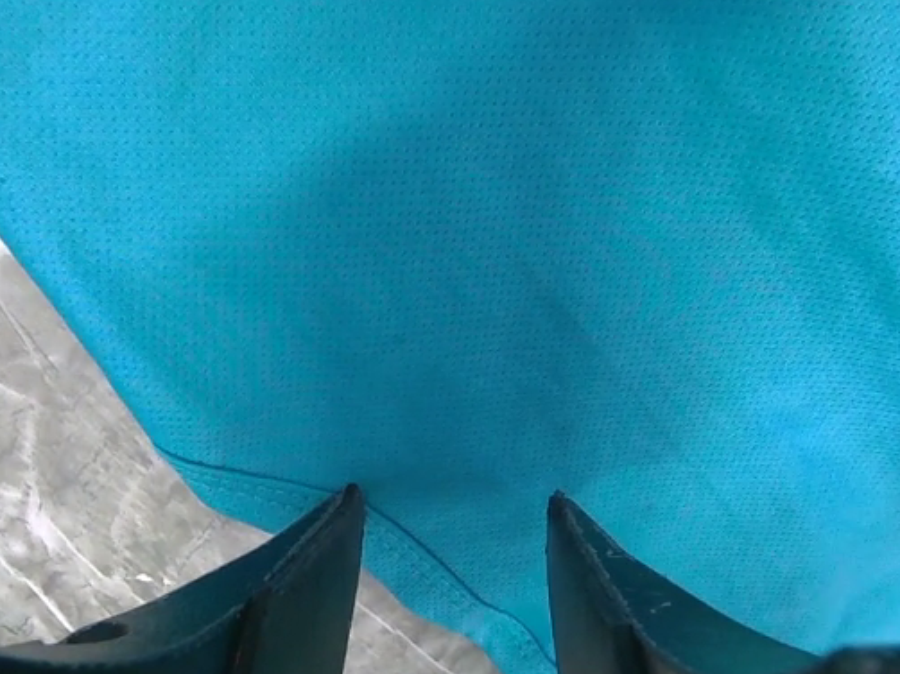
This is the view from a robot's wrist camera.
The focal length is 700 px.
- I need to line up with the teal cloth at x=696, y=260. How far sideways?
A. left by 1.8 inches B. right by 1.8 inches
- B
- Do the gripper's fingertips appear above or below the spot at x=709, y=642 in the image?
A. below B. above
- B
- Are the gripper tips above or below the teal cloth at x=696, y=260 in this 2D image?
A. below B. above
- A
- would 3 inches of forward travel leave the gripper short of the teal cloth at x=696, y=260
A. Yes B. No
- B
